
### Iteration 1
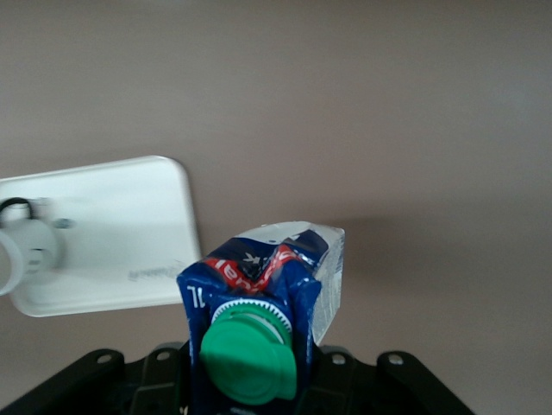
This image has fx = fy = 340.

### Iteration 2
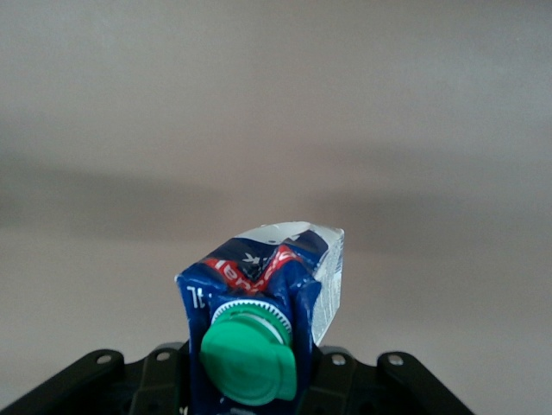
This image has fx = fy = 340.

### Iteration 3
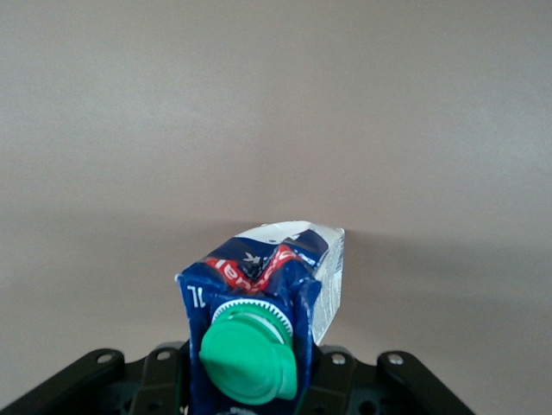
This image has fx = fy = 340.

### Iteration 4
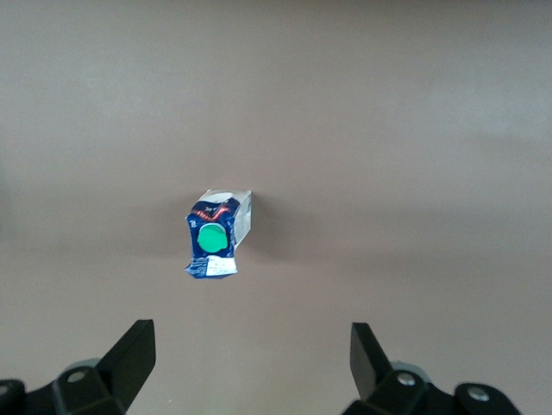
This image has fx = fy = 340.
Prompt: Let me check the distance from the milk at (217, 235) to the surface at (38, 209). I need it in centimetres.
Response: Roughly 40.1 centimeters in a straight line.

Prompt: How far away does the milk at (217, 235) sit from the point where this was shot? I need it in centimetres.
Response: About 39.7 centimeters from the camera.

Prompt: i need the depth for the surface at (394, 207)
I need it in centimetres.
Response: 57.2 centimeters, roughly.

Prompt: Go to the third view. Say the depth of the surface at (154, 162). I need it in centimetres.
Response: 33.8 centimeters from the camera.

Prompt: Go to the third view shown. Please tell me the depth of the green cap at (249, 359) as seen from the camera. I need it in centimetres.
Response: Depth: 11.0 centimeters.

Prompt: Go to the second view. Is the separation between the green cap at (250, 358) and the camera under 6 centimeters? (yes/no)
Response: No.

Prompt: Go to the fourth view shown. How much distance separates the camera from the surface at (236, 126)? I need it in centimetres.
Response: Estimated at 54.9 centimeters.

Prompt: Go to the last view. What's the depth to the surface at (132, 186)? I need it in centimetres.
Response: Depth: 57.4 centimeters.

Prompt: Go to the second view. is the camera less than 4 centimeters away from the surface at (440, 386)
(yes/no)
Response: No.

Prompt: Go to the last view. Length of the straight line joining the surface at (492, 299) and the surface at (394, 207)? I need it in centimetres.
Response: They're about 25.7 centimeters apart.

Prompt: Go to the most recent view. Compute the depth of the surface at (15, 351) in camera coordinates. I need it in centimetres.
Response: Close to 64.8 centimeters.

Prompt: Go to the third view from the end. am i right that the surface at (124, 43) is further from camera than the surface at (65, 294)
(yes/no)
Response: No.

